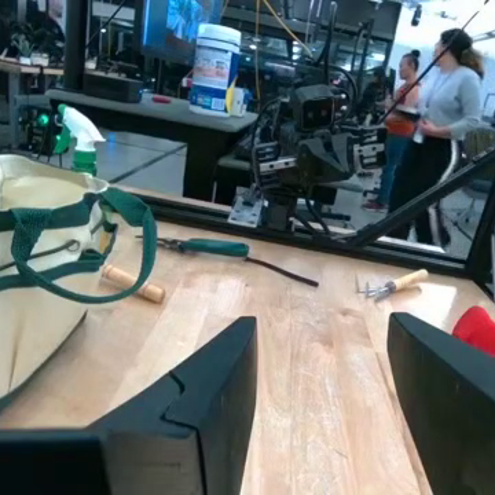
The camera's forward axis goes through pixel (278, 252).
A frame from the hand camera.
Determine where the wooden handle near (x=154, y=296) lies with respect to the gripper's fingertips, reporting x, y, z in m with camera axes x right, y down, z forward.
(-0.146, 0.030, 0.377)
